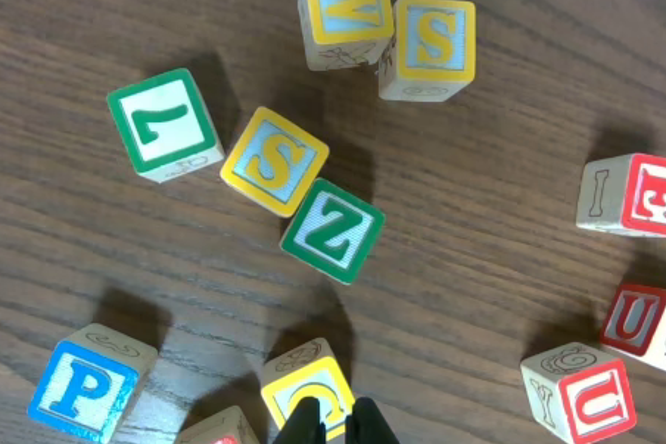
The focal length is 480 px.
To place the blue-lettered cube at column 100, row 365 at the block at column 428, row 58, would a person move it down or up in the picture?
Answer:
up
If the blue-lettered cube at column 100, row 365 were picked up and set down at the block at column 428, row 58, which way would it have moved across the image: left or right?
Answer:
right
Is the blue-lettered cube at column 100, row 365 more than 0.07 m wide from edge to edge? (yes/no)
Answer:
No
